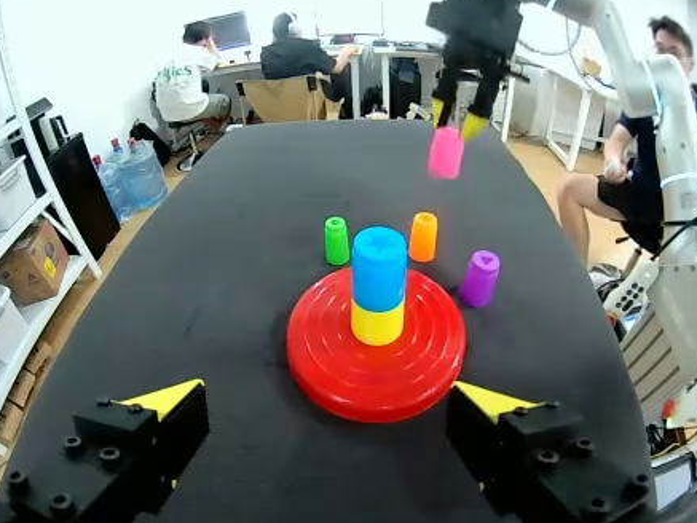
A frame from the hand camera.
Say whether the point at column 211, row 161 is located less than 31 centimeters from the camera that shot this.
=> no
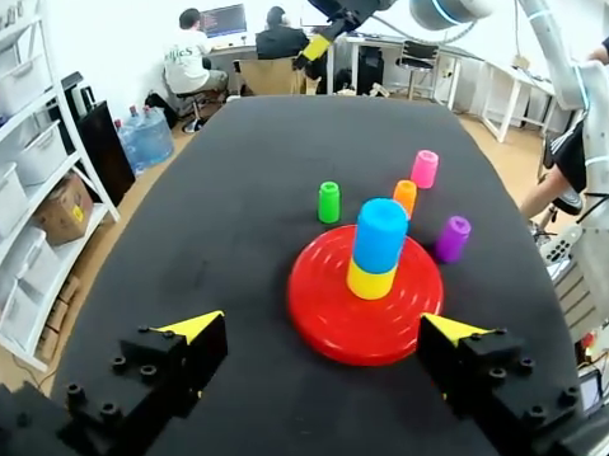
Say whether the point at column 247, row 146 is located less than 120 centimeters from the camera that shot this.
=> yes
